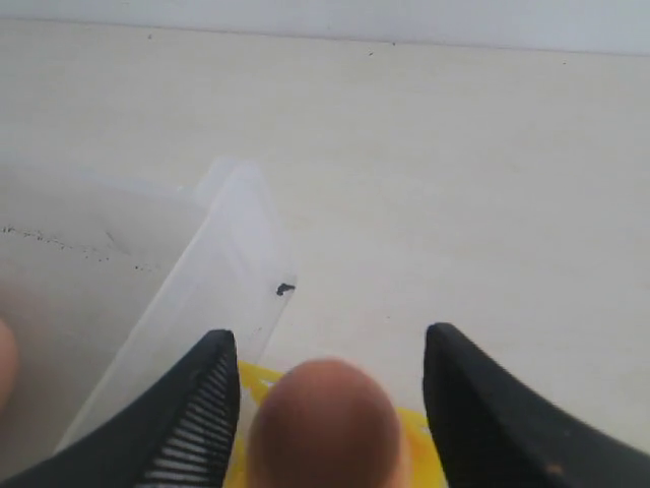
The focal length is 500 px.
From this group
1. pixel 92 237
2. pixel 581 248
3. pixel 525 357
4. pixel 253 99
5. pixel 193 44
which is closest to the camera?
pixel 525 357

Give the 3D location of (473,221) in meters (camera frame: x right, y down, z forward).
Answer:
(0.071, -0.002, 0.239)

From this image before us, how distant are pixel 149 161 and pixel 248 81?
0.09 metres

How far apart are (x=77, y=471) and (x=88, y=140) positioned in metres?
0.28

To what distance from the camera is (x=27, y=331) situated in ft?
0.74

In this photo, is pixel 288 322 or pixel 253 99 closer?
pixel 288 322

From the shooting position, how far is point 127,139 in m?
0.30

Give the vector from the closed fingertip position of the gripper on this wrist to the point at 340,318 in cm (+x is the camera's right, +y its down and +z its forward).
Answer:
(0.6, 0.7, 9.5)

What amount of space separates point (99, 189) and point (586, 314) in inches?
9.71

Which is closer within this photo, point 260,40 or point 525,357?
point 525,357

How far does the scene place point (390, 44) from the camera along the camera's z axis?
13.25 inches

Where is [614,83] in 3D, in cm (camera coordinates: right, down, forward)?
(16.6, -8.0, 28.8)

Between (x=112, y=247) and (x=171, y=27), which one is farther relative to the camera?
(x=171, y=27)

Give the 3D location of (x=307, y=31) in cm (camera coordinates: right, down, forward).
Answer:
(-1.1, -13.5, 35.1)

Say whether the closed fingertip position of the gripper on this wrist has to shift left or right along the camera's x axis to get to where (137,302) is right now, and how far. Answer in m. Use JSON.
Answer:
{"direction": "left", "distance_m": 0.085}

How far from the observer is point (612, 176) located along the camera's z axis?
24.7 cm

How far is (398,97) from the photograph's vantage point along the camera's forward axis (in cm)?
30.2

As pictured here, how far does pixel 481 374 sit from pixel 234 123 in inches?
9.59

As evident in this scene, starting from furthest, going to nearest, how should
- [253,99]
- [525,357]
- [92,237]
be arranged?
[253,99], [92,237], [525,357]

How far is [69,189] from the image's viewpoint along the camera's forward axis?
0.28m

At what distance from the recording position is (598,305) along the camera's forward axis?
0.21m

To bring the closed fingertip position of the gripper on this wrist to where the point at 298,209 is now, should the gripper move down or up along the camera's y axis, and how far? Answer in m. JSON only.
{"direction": "up", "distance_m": 0.041}

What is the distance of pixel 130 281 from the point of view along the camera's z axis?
236 millimetres

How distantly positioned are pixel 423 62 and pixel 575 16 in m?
0.09

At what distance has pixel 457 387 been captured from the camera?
95 mm

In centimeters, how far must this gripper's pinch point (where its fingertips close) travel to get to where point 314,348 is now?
8.9

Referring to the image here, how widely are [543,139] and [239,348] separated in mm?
189
